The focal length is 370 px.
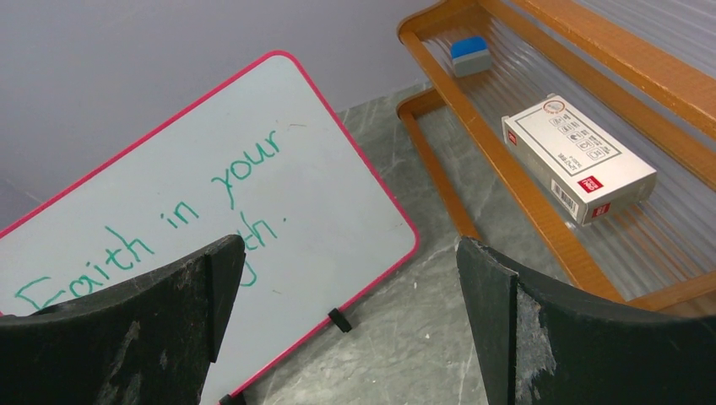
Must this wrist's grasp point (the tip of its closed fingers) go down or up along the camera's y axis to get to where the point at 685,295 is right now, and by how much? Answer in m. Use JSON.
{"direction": "down", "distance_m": 0.041}

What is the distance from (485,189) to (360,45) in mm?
348

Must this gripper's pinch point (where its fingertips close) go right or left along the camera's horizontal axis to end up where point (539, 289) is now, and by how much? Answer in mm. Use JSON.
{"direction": "right", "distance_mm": 48}

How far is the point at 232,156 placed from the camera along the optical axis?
416mm

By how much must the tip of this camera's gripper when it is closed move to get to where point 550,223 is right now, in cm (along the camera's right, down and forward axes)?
(15.1, -0.1, 13.7)

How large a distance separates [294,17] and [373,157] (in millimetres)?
270

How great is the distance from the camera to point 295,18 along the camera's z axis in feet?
2.024

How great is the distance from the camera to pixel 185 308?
10.2cm

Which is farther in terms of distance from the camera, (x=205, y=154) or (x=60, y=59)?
(x=60, y=59)

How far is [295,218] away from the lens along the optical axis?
1.424 feet

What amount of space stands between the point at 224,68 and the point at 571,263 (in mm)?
649

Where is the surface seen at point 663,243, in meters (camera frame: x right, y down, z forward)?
(0.221, 0.032, 0.268)

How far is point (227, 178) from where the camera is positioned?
0.416 meters

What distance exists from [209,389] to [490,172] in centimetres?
46.2

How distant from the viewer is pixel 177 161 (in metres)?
0.405

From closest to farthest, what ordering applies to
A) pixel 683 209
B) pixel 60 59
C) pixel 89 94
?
pixel 683 209
pixel 60 59
pixel 89 94

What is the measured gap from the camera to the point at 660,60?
18.8 centimetres

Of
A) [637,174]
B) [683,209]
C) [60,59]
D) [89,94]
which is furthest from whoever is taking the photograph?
[89,94]

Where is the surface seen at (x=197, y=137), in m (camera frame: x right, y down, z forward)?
(-0.186, -0.071, 0.407)

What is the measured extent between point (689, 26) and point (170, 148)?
1.709 feet

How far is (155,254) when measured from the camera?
407 millimetres

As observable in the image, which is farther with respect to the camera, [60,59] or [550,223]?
[60,59]

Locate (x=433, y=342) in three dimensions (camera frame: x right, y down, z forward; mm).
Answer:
(79, 162, 418)

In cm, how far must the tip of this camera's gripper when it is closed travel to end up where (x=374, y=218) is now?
30.4

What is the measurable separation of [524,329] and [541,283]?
1.4 centimetres

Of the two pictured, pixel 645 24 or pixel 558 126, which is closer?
pixel 558 126

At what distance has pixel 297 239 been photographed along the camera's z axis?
1.432ft
